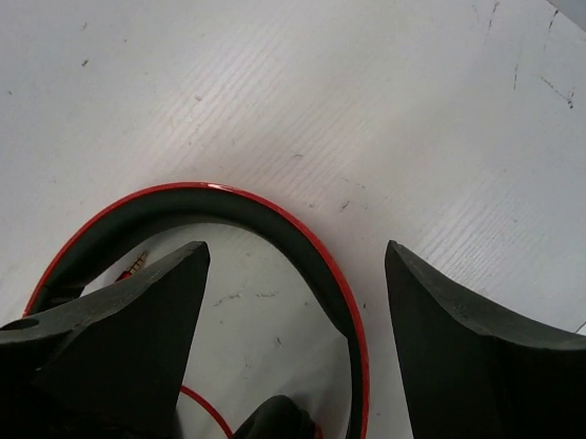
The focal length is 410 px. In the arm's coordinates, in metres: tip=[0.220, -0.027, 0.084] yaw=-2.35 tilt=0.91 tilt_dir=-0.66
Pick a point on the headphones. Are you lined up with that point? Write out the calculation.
Headphones: pixel (278, 428)
Where the gripper would land if lowered vertically: (312, 246)
Gap right in the picture ≈ -0.013 m
Gap up in the picture ≈ -0.083 m
Picture right, in the arm's axes = (cos(yaw), sin(yaw)) = (cos(-2.35), sin(-2.35)) = (-0.703, -0.711)
Picture up, in the arm's axes = (-sin(yaw), cos(yaw)) = (0.711, -0.703)
Move = gap right × picture right + gap up × picture up = -0.013 × (-0.703, -0.711) + (-0.083) × (0.711, -0.703) = (-0.050, 0.068) m
New position = tip + move = (0.220, -0.027) + (-0.050, 0.068) = (0.170, 0.041) m
Distance to move = √((-0.050)² + 0.068²) = 0.084 m
Lined up (within 0.02 m)? 0.084 ≥ 0.02, so no
